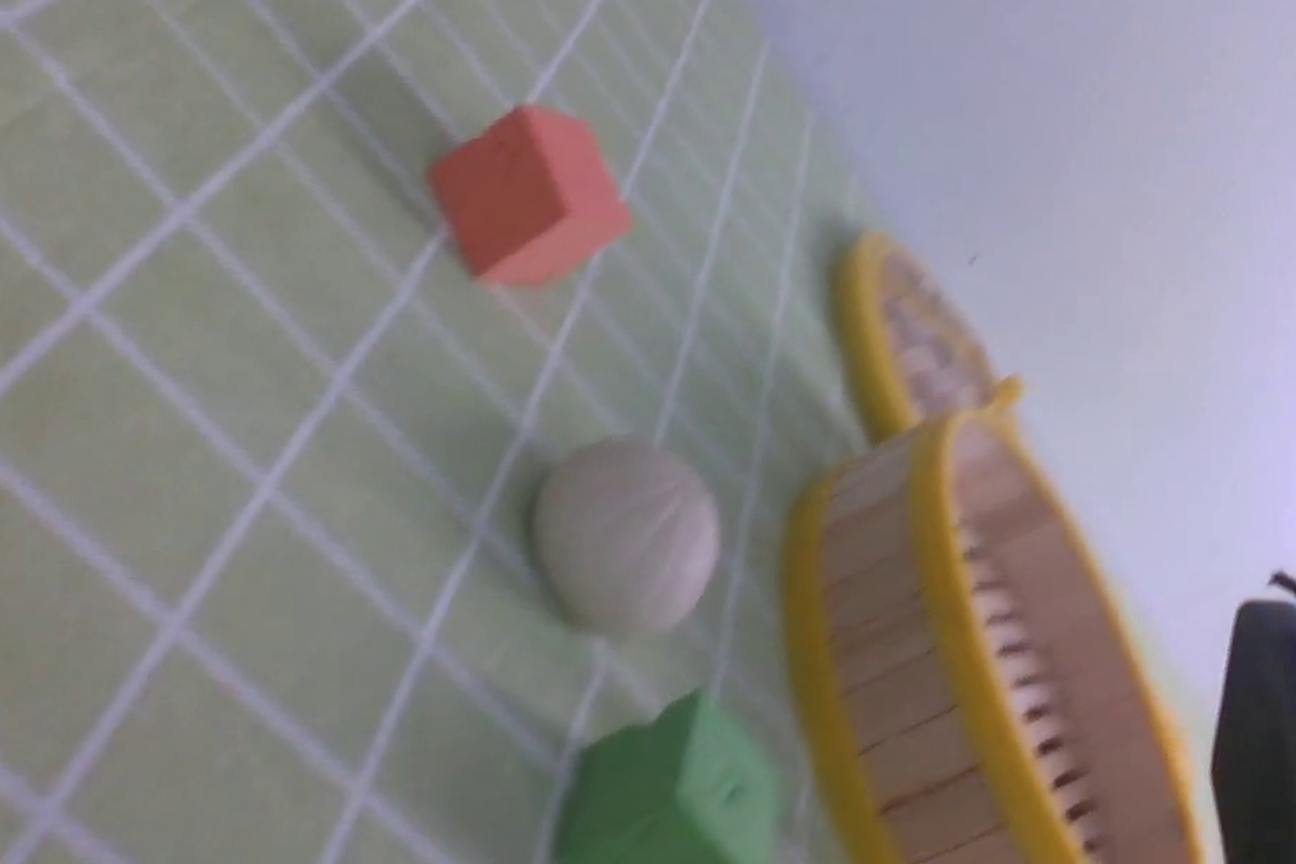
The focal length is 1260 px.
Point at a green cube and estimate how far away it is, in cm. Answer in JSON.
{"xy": [671, 803], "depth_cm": 27.5}
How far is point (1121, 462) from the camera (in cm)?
91.1
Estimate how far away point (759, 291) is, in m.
0.558
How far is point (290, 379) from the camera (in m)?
0.276
